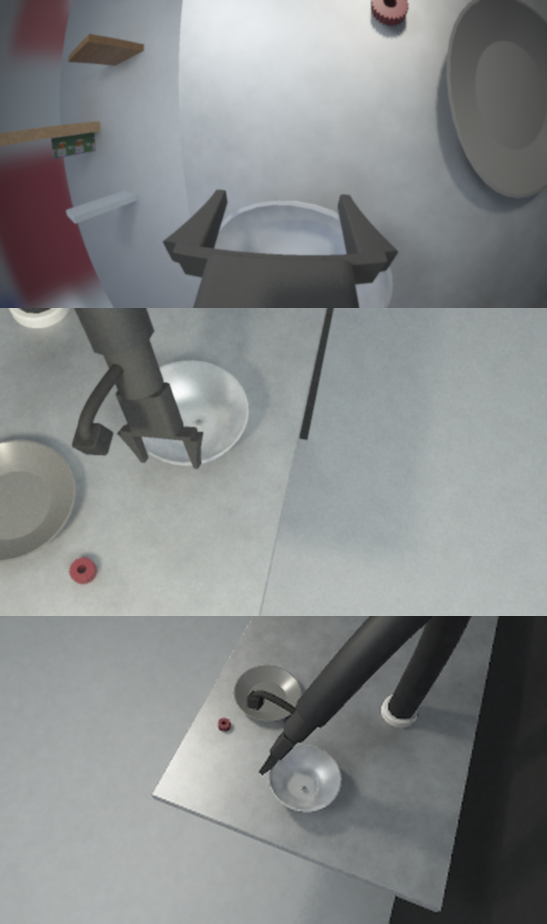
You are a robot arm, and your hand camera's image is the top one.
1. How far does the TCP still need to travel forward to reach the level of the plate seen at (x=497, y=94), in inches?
1 inch
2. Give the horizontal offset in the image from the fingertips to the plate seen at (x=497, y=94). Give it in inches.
right 7 inches
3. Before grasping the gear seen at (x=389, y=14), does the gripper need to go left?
no
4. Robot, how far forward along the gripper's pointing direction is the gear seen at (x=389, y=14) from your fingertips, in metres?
0.06 metres
